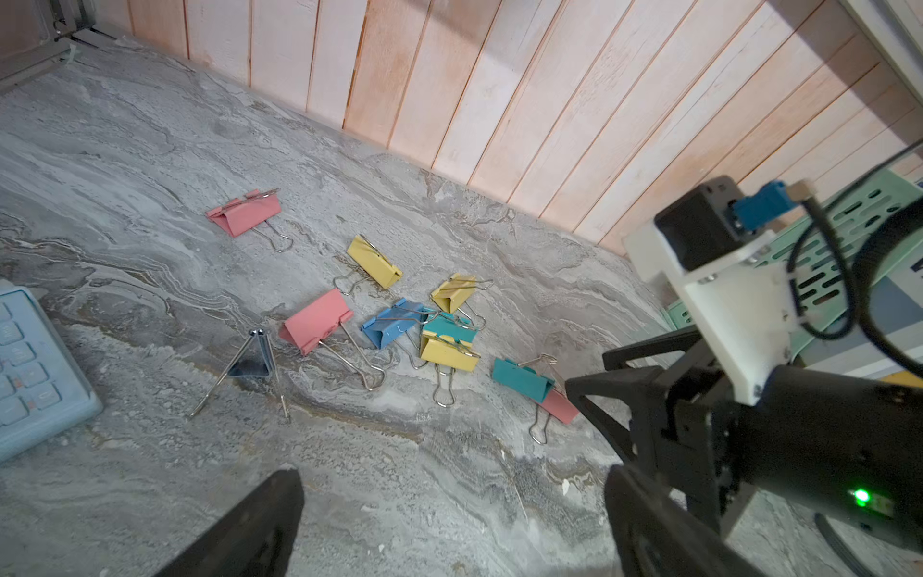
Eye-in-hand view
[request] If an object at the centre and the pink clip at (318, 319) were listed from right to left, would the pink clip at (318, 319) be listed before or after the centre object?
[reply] after
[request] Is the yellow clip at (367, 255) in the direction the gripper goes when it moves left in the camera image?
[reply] yes
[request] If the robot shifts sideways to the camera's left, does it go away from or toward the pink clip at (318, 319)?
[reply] toward
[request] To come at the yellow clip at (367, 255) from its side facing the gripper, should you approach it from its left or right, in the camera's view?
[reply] right
